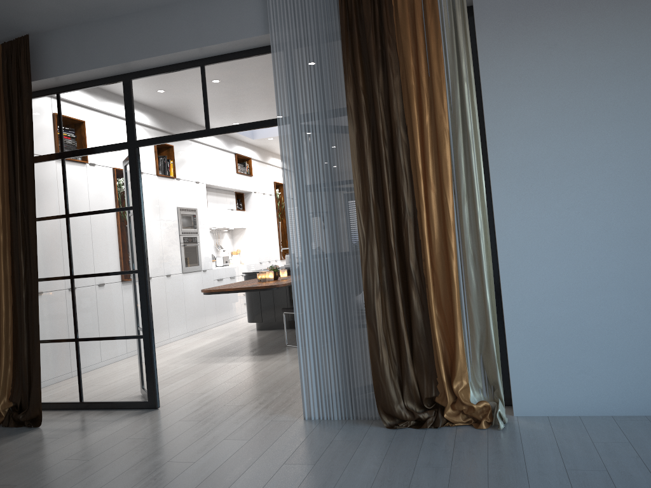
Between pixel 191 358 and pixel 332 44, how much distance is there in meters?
4.25

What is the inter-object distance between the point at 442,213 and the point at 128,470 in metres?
2.40

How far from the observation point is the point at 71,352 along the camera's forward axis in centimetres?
470

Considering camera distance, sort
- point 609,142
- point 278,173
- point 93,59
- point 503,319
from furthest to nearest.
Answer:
point 278,173 > point 93,59 > point 503,319 > point 609,142

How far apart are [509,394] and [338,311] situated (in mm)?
1259

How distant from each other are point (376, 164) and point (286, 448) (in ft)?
6.04

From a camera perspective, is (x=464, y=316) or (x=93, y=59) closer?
(x=464, y=316)

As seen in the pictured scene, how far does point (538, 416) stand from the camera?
11.4ft

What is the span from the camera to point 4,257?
14.7 feet

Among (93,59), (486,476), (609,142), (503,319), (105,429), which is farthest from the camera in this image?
(93,59)

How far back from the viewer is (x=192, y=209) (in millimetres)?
8939

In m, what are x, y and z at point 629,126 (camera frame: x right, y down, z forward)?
(1.82, -0.62, 3.36)

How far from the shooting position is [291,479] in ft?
9.42

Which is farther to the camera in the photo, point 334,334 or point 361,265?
point 334,334

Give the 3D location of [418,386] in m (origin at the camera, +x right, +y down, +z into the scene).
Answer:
(0.58, 0.99, 3.54)

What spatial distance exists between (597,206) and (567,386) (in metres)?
1.11

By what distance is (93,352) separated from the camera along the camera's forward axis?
15.2 feet

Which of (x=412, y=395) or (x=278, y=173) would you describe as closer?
(x=412, y=395)

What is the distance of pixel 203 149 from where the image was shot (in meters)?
9.51

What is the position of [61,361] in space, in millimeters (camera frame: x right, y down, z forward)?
(-2215, 1113, 4725)

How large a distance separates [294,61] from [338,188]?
0.94m

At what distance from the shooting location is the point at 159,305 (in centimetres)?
780

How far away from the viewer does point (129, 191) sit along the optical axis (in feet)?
14.9
